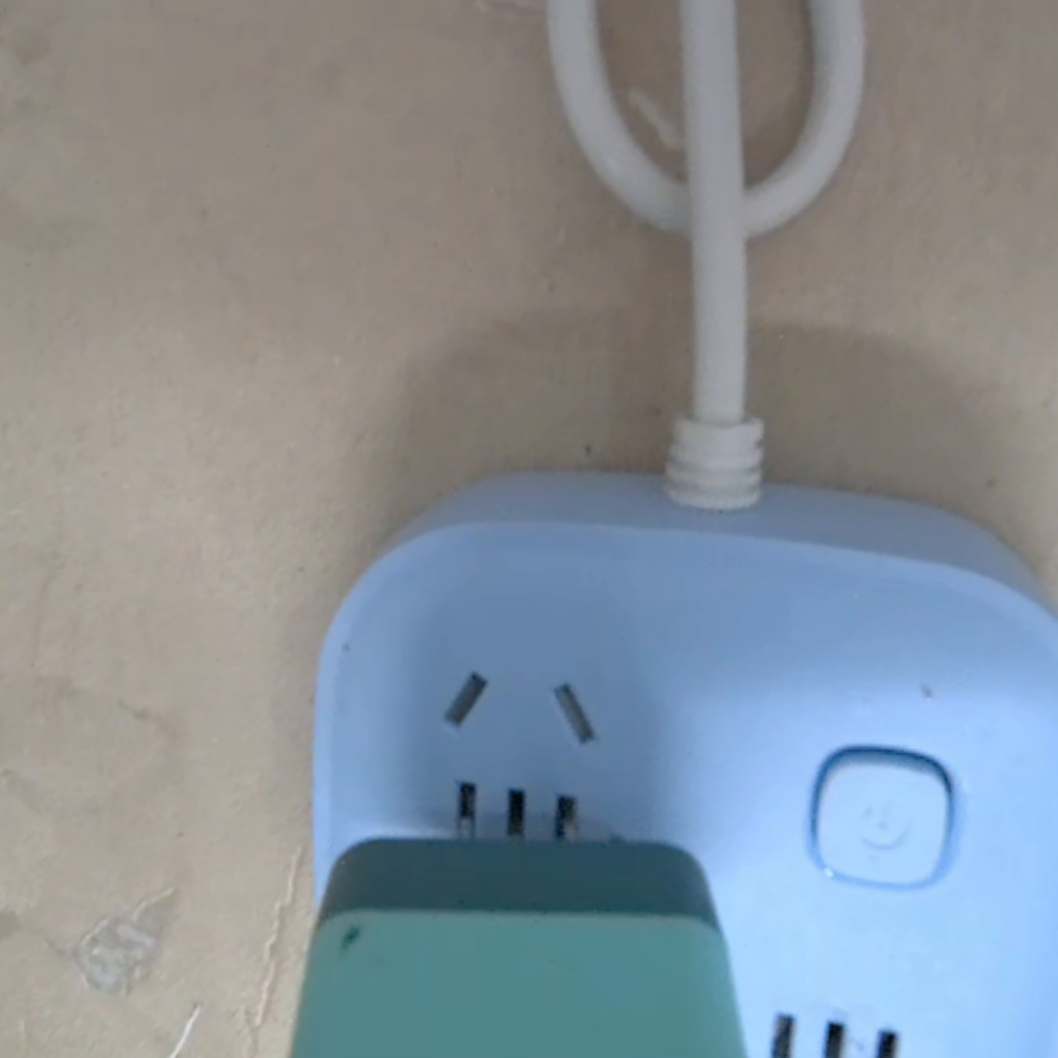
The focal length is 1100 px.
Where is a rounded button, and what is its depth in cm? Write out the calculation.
Location: (881, 819)
Opposite edges: (812, 810), (951, 824)
Size in the image = sqrt((951 - 812)^2 + (824 - 810)^2) = 140 px
Real size ≈ 1.6 cm
Distance = focal length * real size / size in the image = 1100 * 1.6 / 140 = 12.6 cm
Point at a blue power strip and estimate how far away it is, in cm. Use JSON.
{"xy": [978, 644], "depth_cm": 12.2}
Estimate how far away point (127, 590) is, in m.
0.179
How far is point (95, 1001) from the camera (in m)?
0.206
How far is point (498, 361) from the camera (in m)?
0.156
